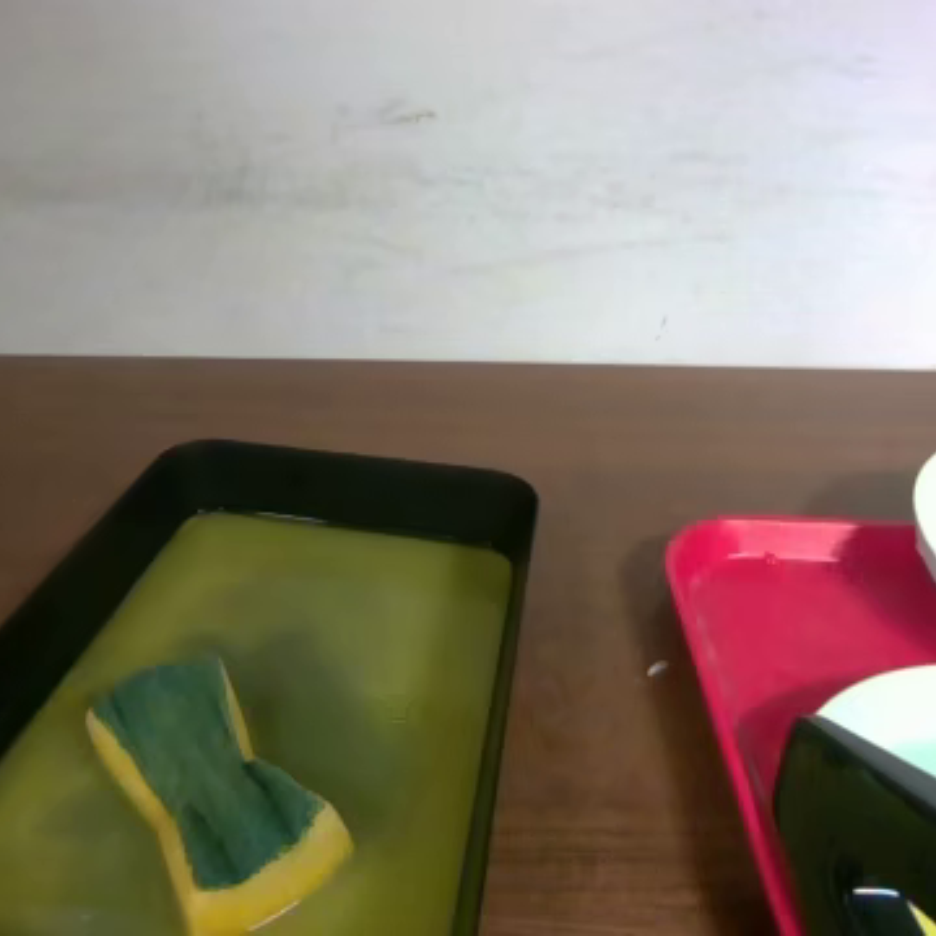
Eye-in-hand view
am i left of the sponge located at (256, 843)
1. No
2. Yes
1
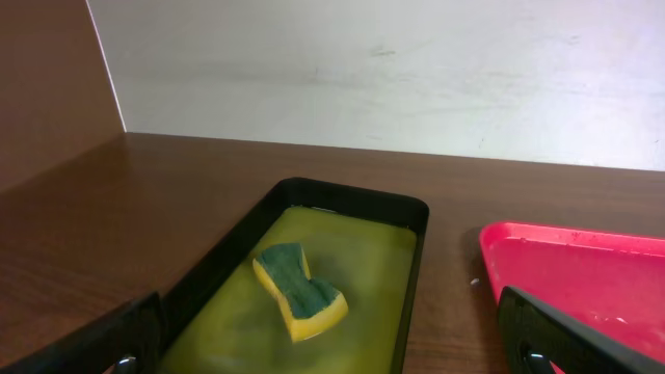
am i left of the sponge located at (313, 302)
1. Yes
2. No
2
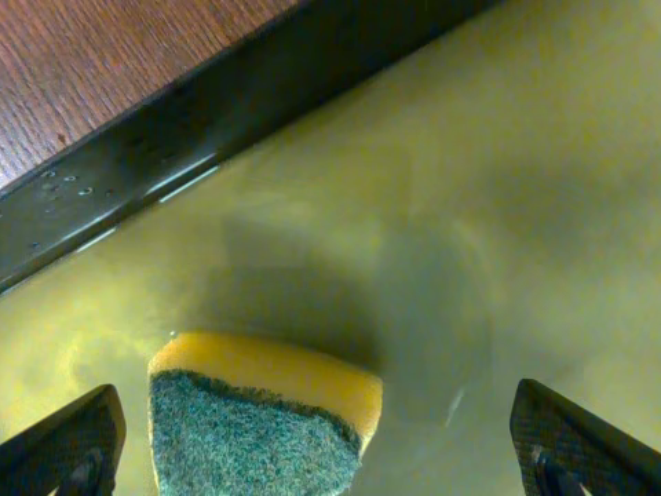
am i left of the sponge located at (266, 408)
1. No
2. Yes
1
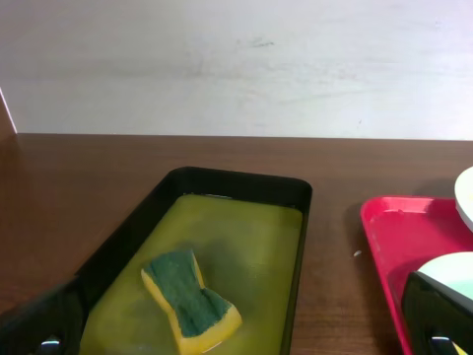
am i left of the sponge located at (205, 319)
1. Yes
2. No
2
